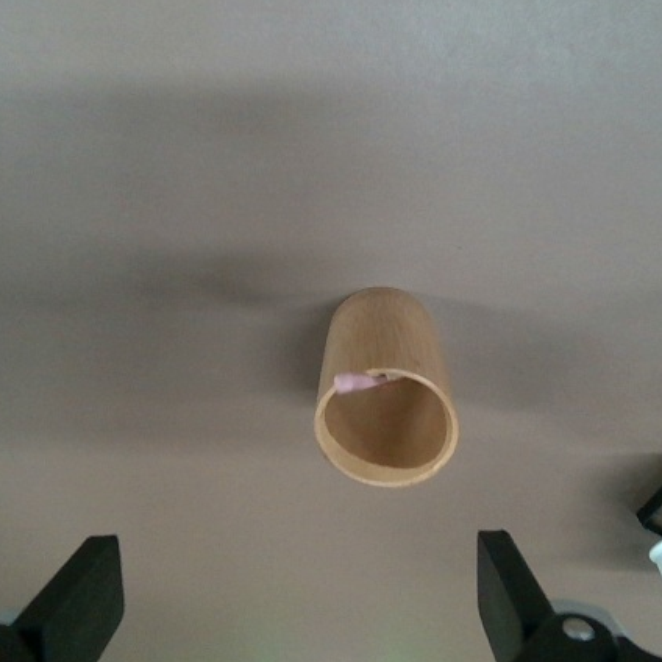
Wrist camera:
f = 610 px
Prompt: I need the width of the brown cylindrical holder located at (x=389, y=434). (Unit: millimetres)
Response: Looks like 74 mm.

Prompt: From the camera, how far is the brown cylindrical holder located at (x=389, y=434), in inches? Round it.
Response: It's about 16 in away.

